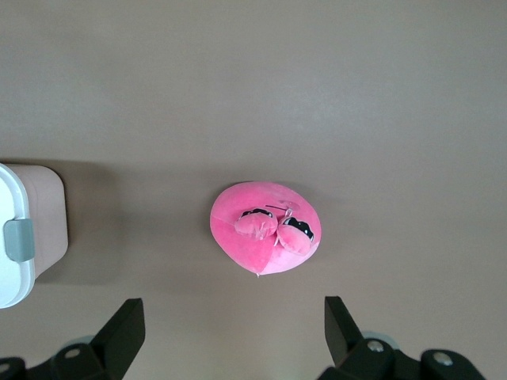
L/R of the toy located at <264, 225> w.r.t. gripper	right
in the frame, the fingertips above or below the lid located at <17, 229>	below
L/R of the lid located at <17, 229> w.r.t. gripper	left
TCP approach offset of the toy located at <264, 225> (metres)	0.250
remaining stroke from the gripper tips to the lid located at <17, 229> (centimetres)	29.0
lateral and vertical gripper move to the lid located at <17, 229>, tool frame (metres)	left: 0.341, then down: 0.030
